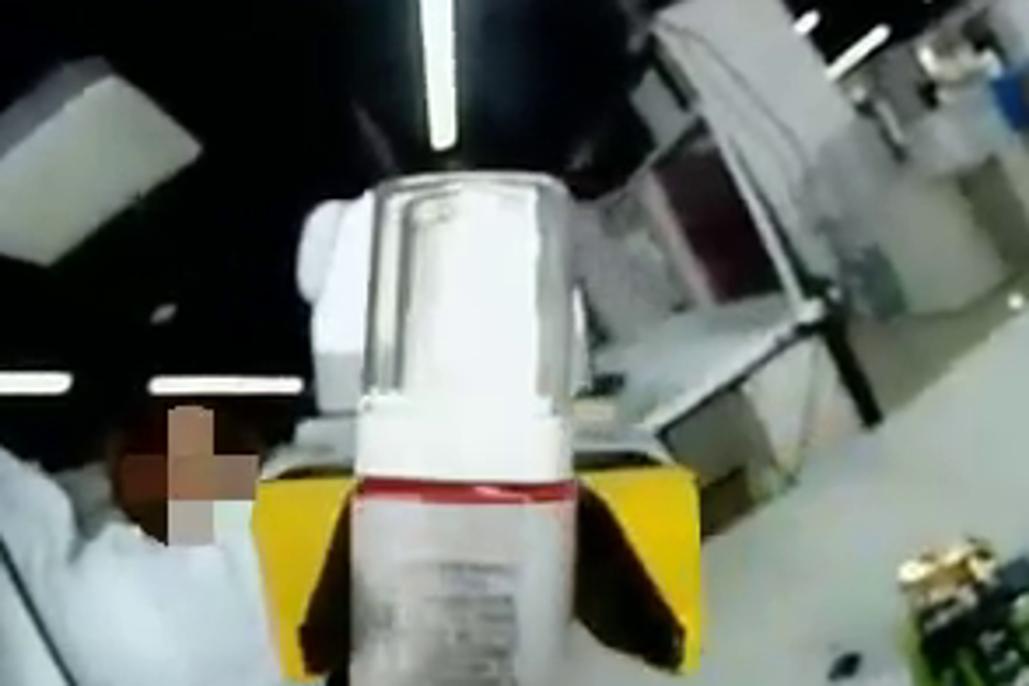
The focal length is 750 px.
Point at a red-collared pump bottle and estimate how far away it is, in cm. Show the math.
Location: (463, 509)
Edges: (356, 577), (573, 585)
Apparent size = sqrt((573 - 356)^2 + (585 - 577)^2) = 217 px
True size ≈ 2.8 cm
Distance from the camera = focal length * true size / apparent size = 750 * 2.8 / 217 = 9.7 cm
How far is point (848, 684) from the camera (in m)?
0.35
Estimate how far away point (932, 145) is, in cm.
269.2
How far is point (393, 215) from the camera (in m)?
0.10
